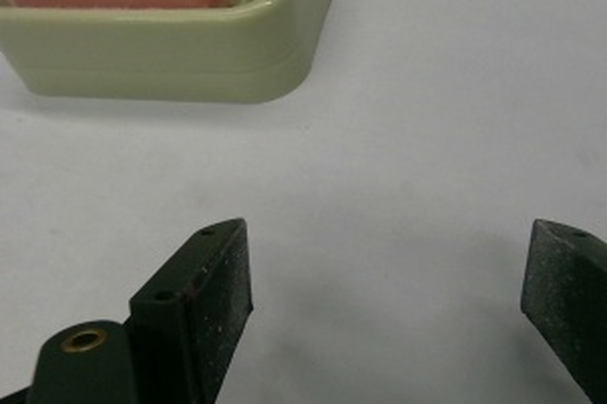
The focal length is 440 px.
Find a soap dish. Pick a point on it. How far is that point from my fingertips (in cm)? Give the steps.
Where the fingertips would meet: at (385, 258), depth ≈ 11.2 cm
Soap dish: at (157, 57), depth ≈ 14.8 cm
Forward = object depth - fingertip depth = 14.8 - 11.2 = 3.6 cm
Right of the fingertips ≈ -7.5 cm
Down from the fingertips ≈ -6.6 cm
Distance = √(forward² + right² + down²) = √(3.6² + (-7.5)² + (-6.6)²) = 10.6 cm
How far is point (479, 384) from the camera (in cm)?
10.5
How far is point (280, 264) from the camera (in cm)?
12.6
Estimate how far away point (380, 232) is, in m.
0.128
